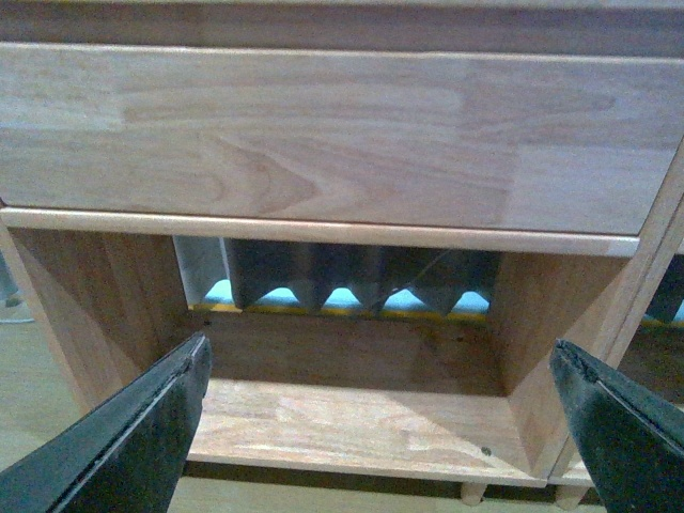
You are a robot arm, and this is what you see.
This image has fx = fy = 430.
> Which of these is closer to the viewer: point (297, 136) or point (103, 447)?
Point (103, 447).
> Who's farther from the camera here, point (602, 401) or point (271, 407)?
Point (271, 407).
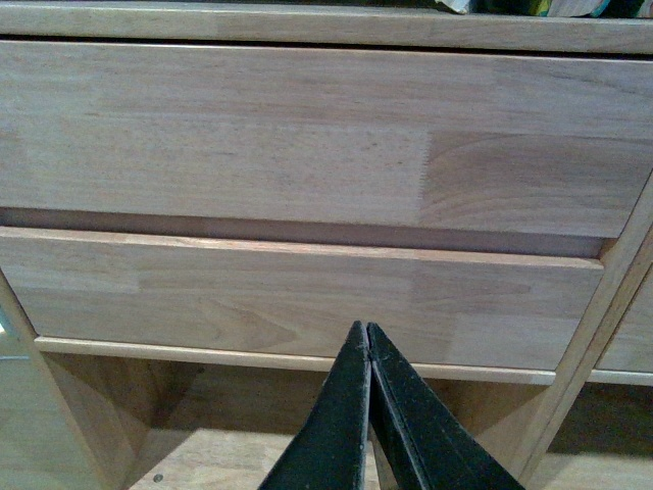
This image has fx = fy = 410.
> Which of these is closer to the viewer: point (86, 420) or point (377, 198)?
Point (377, 198).
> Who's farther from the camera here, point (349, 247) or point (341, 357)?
Point (349, 247).
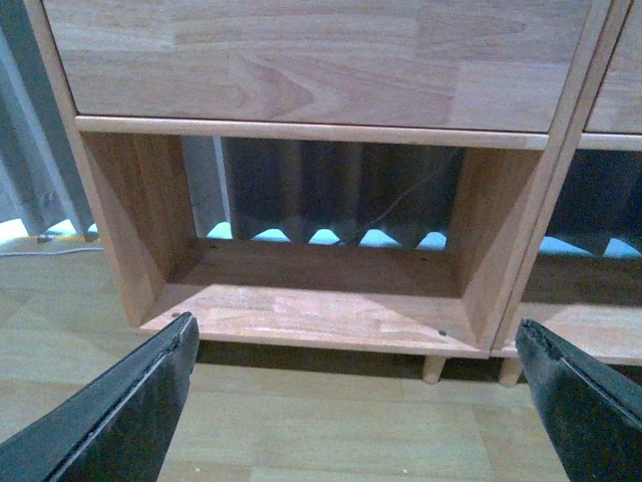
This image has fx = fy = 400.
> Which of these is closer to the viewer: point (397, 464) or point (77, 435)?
Point (77, 435).
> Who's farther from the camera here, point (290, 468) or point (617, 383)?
Point (290, 468).
